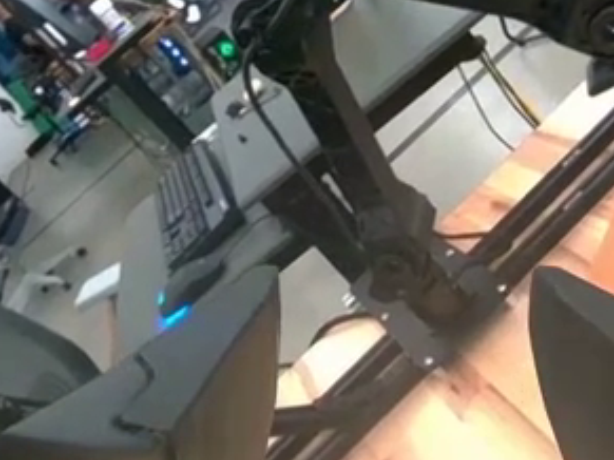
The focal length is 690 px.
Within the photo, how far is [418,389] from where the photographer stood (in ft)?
2.378

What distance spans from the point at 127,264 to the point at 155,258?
113 millimetres

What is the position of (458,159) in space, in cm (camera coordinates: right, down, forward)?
(61.6, -28.7, 271.5)

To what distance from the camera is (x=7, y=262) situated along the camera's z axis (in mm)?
4718

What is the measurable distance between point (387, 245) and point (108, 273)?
108.2 centimetres

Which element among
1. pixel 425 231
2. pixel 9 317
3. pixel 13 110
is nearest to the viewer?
pixel 425 231

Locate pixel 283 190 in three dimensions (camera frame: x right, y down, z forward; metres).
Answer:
(-0.033, -0.059, 1.005)

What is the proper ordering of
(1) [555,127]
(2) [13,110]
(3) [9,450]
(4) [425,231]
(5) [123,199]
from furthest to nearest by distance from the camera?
(2) [13,110], (5) [123,199], (1) [555,127], (4) [425,231], (3) [9,450]

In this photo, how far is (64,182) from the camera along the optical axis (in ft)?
17.999

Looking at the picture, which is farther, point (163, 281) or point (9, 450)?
point (163, 281)

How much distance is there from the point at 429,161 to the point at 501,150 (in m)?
0.378

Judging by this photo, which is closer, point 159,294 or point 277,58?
point 277,58

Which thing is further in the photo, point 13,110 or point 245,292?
point 13,110

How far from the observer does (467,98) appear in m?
3.050

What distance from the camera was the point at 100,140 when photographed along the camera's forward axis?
555.9 cm

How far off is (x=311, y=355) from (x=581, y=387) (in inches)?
32.09

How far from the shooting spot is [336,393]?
772 millimetres

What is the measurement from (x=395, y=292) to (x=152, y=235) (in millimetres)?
741

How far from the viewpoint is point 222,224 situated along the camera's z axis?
113.4cm

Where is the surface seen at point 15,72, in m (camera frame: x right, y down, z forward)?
(-2.216, -1.206, 5.242)

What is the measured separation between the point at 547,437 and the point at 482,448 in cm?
6.4

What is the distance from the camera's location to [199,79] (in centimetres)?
437.1

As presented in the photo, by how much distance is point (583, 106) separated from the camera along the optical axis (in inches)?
34.13
